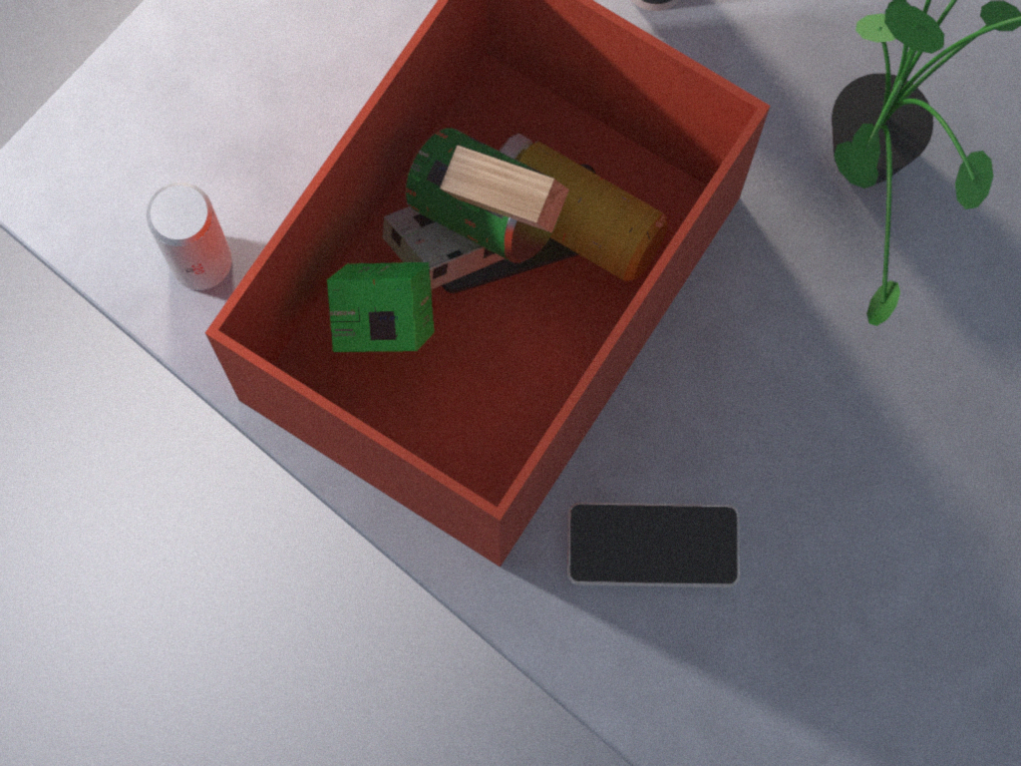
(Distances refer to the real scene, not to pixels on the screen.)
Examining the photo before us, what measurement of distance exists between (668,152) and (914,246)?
0.740ft

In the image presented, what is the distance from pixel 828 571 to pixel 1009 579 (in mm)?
149

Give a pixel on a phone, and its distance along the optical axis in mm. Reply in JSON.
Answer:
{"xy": [653, 545], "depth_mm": 1803}

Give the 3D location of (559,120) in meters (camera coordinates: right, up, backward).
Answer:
(0.043, 0.227, -1.896)

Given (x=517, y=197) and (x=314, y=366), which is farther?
(x=314, y=366)

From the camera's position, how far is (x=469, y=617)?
1.797 m

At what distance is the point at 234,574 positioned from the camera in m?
2.691

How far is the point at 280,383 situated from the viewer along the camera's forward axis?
1.627 metres

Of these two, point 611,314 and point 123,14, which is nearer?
point 611,314

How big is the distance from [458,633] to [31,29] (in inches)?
38.06

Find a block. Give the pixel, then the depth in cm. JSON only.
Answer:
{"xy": [505, 189], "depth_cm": 168.0}

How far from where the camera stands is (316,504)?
271.2cm

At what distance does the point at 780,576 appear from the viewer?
71.09 inches

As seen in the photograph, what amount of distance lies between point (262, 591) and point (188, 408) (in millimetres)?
250

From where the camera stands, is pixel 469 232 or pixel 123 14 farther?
pixel 123 14

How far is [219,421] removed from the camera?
273.6 centimetres

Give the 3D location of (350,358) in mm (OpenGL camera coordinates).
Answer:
(-134, 21, -1845)

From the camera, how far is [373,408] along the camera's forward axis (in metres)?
1.835

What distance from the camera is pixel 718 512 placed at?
1810 mm
